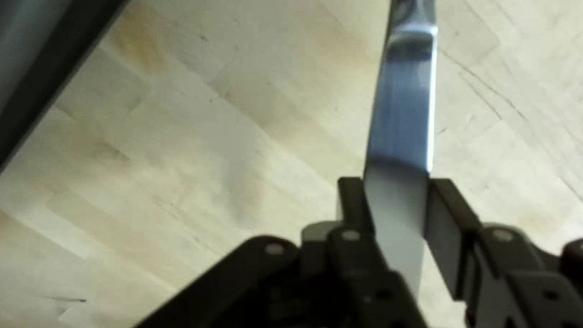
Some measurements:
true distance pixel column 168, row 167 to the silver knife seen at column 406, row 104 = 18 cm
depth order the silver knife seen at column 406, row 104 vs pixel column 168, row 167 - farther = Pixel column 168, row 167
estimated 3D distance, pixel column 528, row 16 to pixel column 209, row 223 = 21 cm
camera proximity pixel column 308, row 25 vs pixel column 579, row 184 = Pixel column 308, row 25
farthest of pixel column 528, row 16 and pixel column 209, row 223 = Pixel column 209, row 223
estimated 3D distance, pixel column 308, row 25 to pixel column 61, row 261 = 23 cm
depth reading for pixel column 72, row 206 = 32 cm
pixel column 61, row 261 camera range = 35 cm
